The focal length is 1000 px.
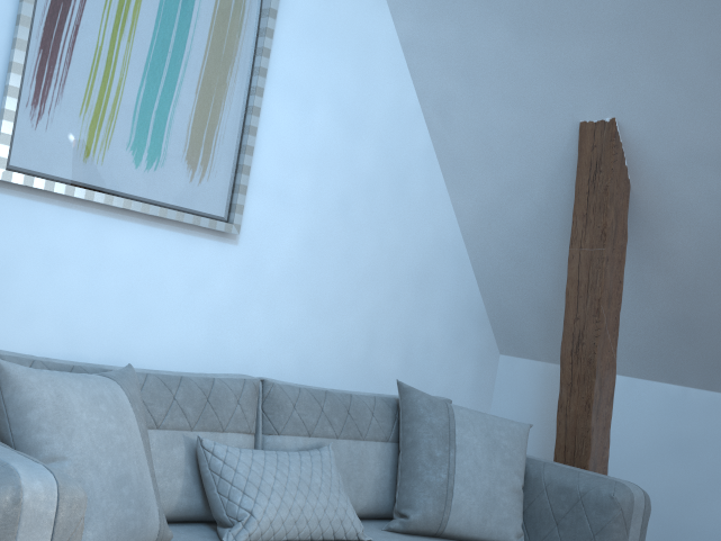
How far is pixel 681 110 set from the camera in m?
3.54

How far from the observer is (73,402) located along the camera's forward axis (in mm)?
2211

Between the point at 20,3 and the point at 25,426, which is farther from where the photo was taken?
the point at 20,3

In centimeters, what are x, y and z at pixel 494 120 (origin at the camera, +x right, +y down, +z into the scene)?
(54, -60, 410)

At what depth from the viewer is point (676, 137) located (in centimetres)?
361

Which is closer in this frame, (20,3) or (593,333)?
(20,3)

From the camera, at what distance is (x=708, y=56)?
11.1 feet

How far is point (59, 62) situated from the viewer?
3.07 m

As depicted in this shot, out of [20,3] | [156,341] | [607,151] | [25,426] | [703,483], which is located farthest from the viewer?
[703,483]

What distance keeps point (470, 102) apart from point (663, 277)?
1.02 m

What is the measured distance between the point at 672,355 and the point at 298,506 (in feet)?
6.70

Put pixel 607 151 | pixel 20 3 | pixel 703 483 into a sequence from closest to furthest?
pixel 20 3 < pixel 607 151 < pixel 703 483

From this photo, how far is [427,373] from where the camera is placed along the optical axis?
4.50 meters

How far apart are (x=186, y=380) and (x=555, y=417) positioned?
2.30 metres

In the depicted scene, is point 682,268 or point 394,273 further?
point 394,273

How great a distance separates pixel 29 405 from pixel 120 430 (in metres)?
0.25

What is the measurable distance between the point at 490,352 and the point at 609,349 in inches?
40.8

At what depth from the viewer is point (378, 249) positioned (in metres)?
4.21

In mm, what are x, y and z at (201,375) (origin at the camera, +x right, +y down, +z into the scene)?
(-466, 307, 2896)

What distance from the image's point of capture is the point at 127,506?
2.23 m

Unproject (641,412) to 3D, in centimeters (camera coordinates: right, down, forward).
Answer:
(119, 60, 432)

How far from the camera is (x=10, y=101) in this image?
296 cm

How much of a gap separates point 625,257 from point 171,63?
1.83m
